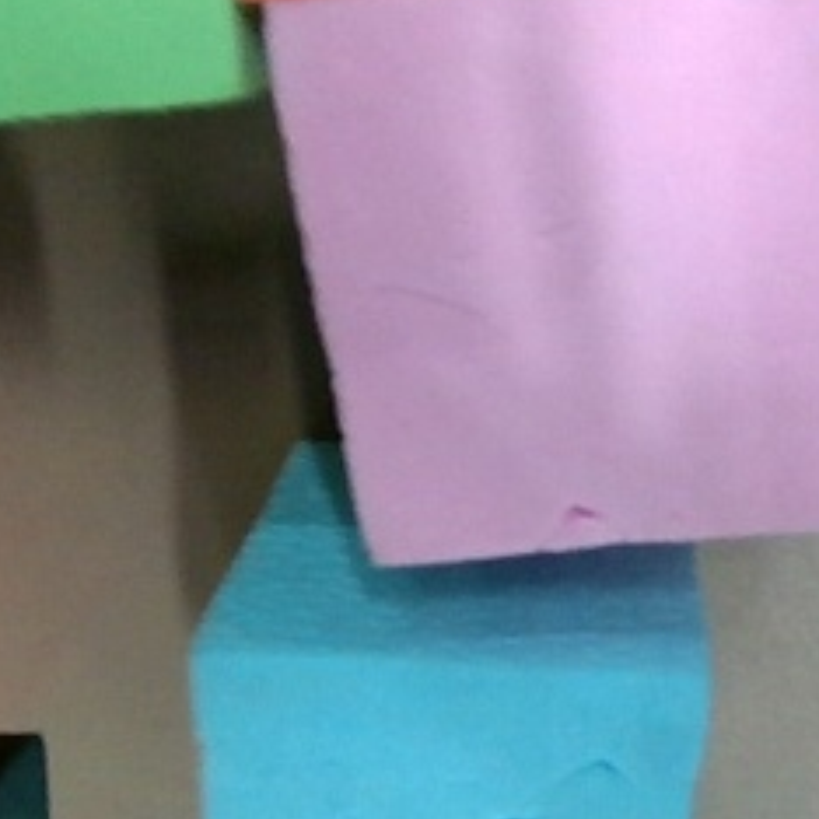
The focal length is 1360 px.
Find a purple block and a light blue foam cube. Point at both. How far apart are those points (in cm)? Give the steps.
Purple block: pixel (631, 201), depth ≈ 12.9 cm
Light blue foam cube: pixel (449, 757), depth ≈ 14.5 cm
Difference across the image ≈ 6.1 cm
Depth difference = 14.5 - 12.9 = 1.6 cm
Distance = √(difference across the image² + depth difference²) = √(6.1² + 1.6²) = 6.3 cm
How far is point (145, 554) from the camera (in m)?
0.209
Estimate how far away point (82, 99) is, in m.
0.128
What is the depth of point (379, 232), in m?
0.131
